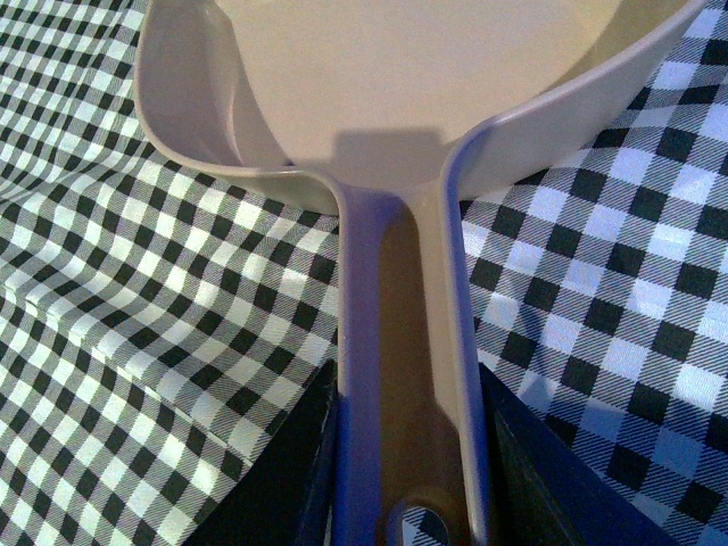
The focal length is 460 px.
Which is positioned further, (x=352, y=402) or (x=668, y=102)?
(x=668, y=102)

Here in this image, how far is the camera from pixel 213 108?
0.215m

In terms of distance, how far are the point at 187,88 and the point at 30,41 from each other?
0.686 ft

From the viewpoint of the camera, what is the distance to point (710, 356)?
0.441ft

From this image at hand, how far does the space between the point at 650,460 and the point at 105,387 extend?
22.3cm

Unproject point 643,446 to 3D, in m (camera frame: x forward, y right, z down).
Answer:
(0.135, 0.084, 0.050)

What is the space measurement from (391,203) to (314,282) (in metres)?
0.074

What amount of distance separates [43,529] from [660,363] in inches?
10.28

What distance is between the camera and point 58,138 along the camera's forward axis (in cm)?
27.4

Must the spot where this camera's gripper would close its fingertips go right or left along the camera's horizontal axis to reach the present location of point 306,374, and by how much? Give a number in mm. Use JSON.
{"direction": "left", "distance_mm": 31}

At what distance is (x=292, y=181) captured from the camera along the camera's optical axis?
0.125 metres

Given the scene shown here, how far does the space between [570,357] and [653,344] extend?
0.024 metres

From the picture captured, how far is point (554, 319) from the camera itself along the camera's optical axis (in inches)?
5.98

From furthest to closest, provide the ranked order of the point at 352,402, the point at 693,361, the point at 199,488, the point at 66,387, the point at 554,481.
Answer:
the point at 66,387 → the point at 199,488 → the point at 693,361 → the point at 352,402 → the point at 554,481

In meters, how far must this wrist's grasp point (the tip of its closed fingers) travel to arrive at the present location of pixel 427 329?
0.012

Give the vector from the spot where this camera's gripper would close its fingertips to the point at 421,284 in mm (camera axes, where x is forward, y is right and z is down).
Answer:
(7, 5, -20)

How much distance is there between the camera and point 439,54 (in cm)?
19.2

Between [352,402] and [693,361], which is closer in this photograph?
[352,402]

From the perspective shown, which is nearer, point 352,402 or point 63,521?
point 352,402

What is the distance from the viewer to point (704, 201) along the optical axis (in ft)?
0.473

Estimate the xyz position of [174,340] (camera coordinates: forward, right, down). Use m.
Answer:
(0.194, -0.081, 0.026)

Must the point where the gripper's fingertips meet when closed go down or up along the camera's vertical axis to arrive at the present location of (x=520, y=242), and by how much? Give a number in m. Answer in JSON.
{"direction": "up", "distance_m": 0.034}

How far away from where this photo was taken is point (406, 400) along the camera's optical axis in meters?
0.099

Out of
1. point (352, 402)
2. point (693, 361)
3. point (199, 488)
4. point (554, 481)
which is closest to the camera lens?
point (554, 481)

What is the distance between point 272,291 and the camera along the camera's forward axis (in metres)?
0.190

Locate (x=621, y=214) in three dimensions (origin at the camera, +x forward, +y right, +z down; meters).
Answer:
(0.152, 0.087, -0.022)

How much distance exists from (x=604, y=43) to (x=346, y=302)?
14.6 centimetres
